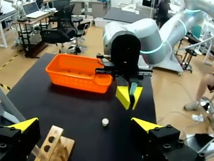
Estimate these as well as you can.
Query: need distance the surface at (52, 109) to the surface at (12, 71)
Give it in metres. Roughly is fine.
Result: 1.84 metres
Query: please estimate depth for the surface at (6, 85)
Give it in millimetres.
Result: 1427 millimetres
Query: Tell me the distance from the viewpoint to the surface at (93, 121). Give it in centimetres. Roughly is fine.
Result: 46 centimetres
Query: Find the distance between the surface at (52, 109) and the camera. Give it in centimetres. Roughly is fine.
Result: 46 centimetres
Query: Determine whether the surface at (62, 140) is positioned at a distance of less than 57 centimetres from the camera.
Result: yes
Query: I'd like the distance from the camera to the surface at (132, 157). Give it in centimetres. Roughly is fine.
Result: 37 centimetres
